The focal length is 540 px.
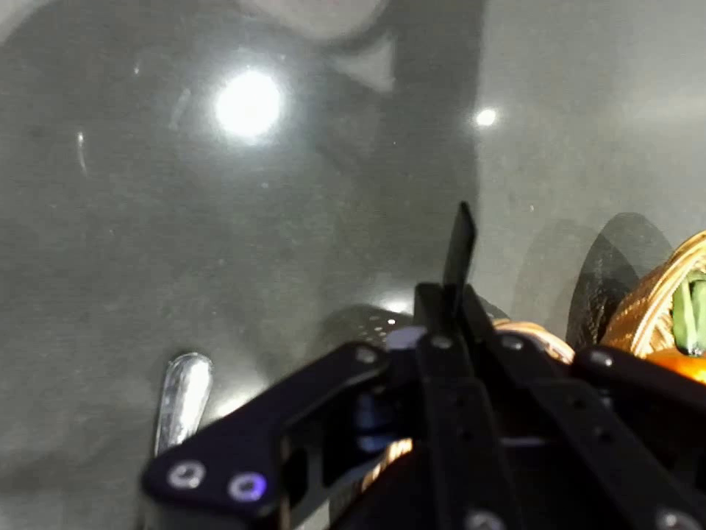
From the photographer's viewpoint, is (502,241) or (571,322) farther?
(571,322)

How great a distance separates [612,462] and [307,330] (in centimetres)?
19.1

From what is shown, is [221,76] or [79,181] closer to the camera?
[79,181]

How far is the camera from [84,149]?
0.214 m

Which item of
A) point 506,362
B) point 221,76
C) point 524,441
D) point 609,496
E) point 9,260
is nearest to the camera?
point 609,496

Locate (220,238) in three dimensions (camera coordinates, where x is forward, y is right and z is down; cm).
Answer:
(24.1, -5.9, -1.2)

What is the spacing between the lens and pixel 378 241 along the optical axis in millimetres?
285

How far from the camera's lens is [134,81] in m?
0.224

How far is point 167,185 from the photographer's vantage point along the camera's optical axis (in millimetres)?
230

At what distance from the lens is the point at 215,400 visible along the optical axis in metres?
0.238

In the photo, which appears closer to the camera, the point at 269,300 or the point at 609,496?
the point at 609,496

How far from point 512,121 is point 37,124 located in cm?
26.2

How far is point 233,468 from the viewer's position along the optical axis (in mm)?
87

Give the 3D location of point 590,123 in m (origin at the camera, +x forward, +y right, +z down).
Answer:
(0.384, 0.169, -0.101)

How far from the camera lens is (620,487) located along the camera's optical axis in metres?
0.075

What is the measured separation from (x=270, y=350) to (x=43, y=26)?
0.161 meters

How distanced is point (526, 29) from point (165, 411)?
1.030ft

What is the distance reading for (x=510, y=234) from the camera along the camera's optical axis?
1.105ft

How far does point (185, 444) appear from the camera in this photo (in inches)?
3.62

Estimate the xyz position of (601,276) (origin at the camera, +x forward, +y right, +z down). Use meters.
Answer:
(0.384, 0.176, 0.008)

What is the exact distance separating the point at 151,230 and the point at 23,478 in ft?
0.343

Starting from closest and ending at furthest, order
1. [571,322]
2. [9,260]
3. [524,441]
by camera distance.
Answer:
1. [524,441]
2. [9,260]
3. [571,322]

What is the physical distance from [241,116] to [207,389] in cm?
12.4
